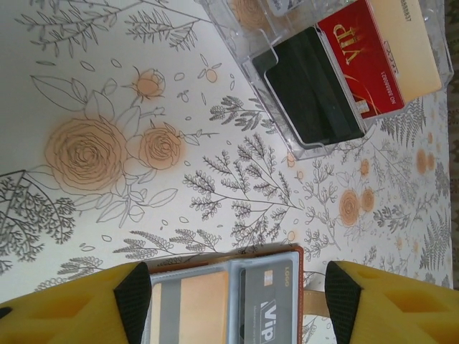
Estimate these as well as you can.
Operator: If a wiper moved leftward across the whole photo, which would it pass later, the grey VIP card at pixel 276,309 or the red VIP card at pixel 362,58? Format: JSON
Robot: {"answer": "the grey VIP card"}
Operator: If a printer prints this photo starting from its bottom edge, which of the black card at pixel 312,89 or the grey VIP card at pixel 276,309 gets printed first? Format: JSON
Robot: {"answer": "the grey VIP card"}
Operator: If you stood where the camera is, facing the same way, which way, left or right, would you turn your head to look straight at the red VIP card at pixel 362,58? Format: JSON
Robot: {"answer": "right"}
